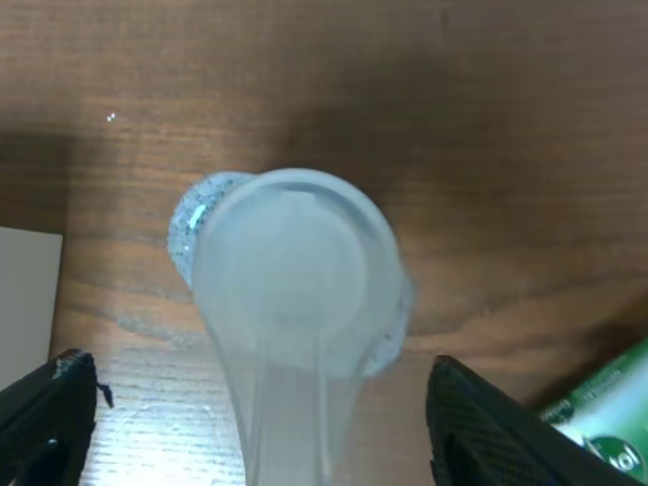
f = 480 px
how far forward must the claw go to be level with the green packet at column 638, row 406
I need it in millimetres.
77
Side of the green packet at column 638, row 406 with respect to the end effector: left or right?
right
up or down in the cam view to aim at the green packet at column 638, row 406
down
